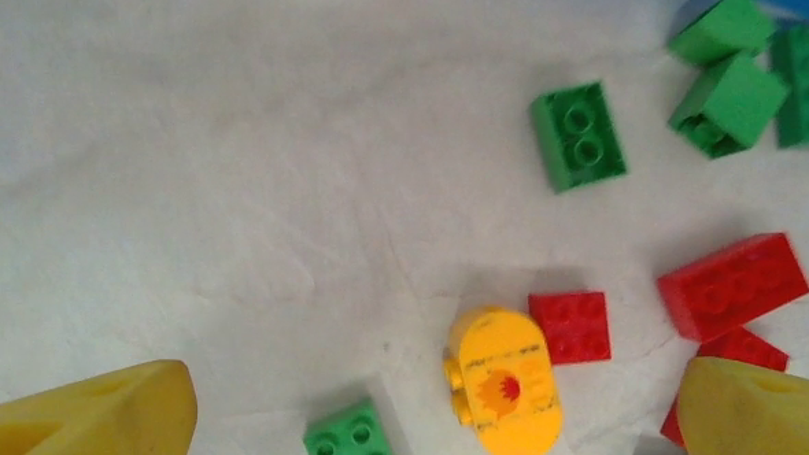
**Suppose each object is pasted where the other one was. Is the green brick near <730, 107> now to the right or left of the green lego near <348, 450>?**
left

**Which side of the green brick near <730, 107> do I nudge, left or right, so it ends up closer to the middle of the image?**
right

